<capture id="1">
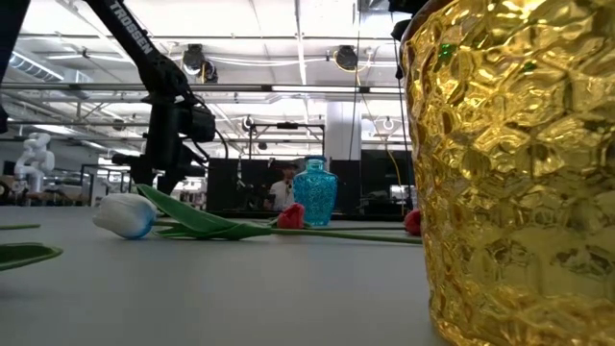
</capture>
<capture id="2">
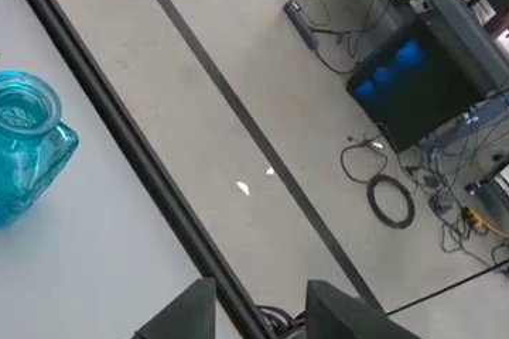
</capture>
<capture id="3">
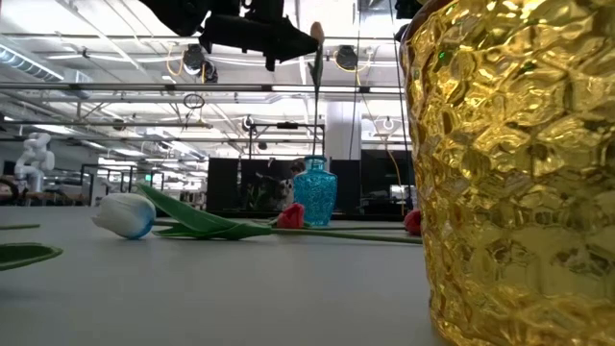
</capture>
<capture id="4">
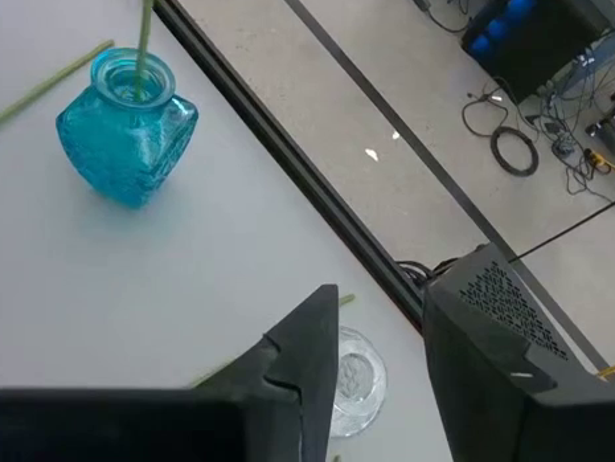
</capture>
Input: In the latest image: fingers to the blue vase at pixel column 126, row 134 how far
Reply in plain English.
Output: 22.9 cm in a straight line.
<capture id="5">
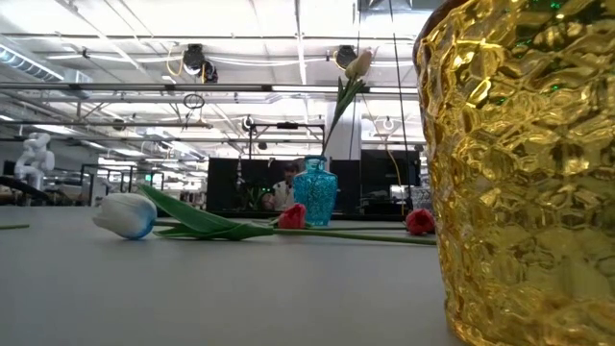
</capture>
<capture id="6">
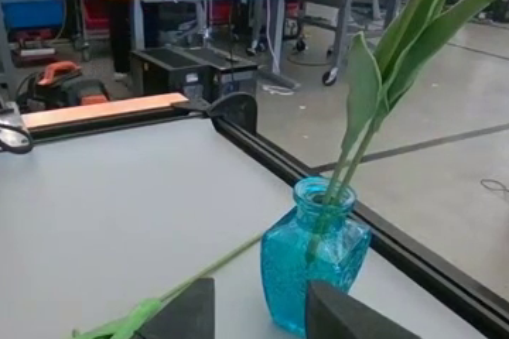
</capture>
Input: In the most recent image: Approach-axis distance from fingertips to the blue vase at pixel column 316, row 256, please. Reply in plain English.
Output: The blue vase at pixel column 316, row 256 is 20.1 cm ahead.
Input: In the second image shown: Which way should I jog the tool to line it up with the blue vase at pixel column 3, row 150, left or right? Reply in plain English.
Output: Left.
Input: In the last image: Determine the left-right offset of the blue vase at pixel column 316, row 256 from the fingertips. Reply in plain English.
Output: 5.8 cm to the right to line up with the blue vase at pixel column 316, row 256.
